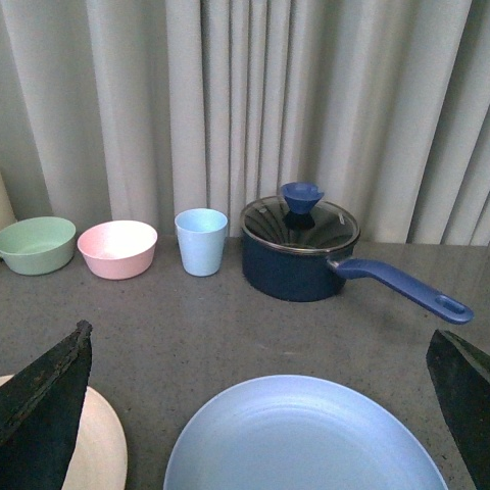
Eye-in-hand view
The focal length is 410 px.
Compared with the long handle, is the pale cream-pink plate at 105,448 further right or left in the photo? Answer in JSON.
Answer: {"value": "left"}
Relative to where the long handle is in the frame, is the light blue plate at 303,440 up or down? Answer in JSON.
Answer: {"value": "down"}
To steer the gripper toward the pale cream-pink plate at 105,448, which vertical direction in the image is correct? Answer in JSON.
Answer: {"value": "down"}
Quick check: is the light blue plate at 303,440 left or right of the hand in the frame? Answer in JSON.
Answer: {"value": "right"}
